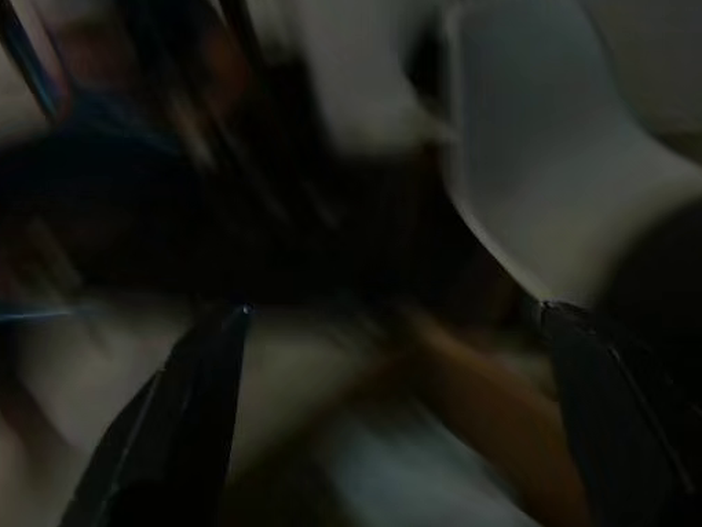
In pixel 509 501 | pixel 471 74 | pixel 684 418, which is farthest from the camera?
pixel 471 74

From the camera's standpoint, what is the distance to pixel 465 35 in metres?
0.847

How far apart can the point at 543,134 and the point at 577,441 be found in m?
0.893

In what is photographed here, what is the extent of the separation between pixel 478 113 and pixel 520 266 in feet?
0.855

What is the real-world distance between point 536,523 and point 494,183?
0.587 metres

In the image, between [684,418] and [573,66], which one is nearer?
[684,418]

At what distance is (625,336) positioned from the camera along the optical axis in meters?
0.089

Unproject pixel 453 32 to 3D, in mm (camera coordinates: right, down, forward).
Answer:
(157, -355, 841)

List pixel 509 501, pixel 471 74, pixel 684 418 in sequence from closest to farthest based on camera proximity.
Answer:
pixel 684 418 → pixel 509 501 → pixel 471 74

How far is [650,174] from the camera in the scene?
0.860 metres

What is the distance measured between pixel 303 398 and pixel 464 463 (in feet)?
0.472

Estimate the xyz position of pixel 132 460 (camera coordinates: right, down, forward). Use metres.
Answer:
(-0.027, 0.024, 0.071)

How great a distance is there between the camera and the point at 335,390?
1.606 feet

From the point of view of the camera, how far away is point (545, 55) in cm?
87.1

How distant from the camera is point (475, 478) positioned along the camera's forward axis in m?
0.461

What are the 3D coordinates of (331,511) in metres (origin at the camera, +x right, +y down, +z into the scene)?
(-0.017, 0.207, 0.478)

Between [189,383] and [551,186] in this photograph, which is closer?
[189,383]

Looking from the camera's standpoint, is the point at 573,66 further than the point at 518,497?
Yes

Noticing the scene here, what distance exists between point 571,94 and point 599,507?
0.919m

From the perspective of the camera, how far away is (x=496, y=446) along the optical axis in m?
0.461

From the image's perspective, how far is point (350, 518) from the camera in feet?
1.544

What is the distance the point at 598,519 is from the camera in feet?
0.280

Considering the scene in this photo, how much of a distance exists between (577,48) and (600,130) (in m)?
0.135
